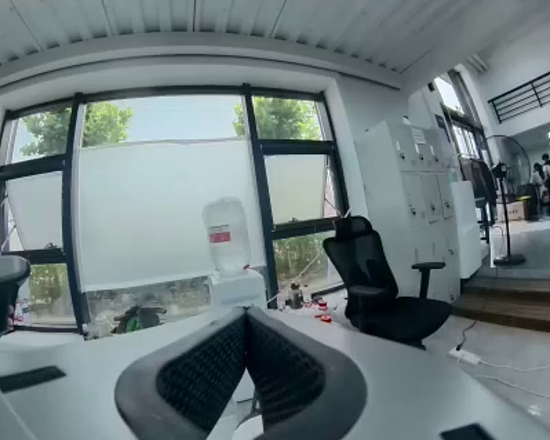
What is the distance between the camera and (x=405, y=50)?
1.838 meters

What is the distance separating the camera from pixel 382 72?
2.165 m

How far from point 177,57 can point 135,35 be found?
42.5cm

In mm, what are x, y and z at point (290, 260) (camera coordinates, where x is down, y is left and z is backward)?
(388, -150, -2018)

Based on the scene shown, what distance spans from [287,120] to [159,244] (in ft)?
5.806

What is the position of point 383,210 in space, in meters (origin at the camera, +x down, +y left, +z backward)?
(-0.074, -0.956, -1.751)

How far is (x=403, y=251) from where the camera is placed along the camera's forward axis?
160.7cm

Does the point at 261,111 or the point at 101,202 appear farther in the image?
the point at 261,111

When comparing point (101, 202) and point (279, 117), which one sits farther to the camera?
point (279, 117)

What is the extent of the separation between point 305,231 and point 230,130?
1.199 m

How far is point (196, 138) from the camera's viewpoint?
1.716 meters

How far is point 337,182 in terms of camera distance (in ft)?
7.202

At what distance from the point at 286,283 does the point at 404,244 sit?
109.8 centimetres

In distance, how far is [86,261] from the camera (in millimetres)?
1324

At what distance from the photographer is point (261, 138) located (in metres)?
1.937

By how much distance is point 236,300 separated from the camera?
1.157m

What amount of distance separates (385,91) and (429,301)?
7.956 ft

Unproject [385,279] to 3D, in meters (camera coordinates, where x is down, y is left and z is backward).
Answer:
(0.451, -0.837, -1.494)

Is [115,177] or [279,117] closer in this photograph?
[115,177]

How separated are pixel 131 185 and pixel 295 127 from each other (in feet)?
5.674

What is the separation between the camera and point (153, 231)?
1.554m
